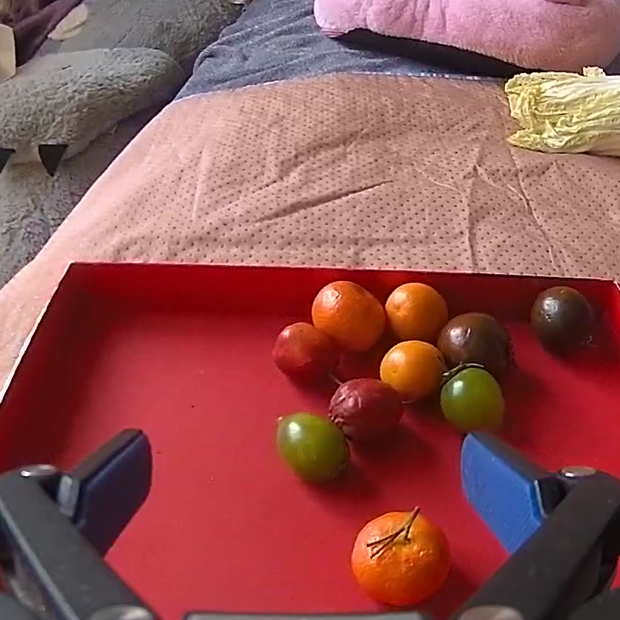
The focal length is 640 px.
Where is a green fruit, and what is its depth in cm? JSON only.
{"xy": [312, 446], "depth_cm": 27.0}
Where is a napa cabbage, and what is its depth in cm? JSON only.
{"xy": [613, 125], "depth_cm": 49.7}
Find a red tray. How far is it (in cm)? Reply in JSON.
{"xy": [145, 376], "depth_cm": 32.8}
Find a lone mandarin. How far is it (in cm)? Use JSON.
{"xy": [400, 557], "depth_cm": 22.0}
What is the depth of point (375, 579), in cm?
22.0
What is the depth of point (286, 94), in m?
0.584
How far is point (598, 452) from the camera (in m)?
0.291
